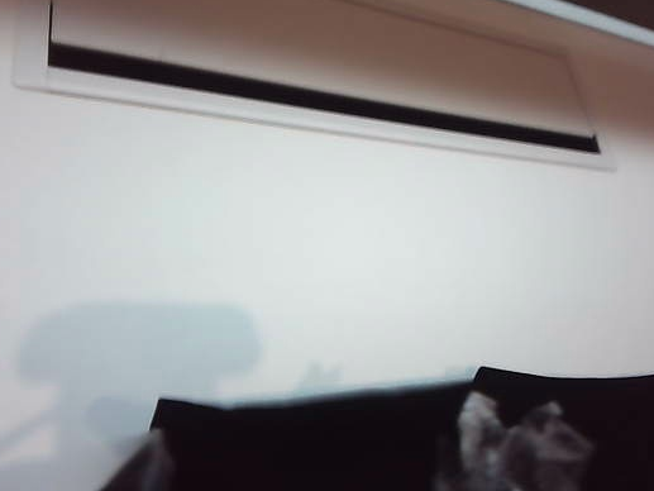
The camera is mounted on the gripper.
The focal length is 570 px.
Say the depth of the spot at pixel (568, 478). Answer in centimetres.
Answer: 26.2 cm
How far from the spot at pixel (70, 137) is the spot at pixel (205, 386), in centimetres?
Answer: 12.3 cm
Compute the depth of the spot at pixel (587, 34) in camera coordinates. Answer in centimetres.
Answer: 50.1 cm
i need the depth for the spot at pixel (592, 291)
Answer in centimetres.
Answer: 35.9 cm
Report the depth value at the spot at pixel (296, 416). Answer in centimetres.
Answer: 22.4 cm
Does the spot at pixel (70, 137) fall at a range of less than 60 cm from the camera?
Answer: yes
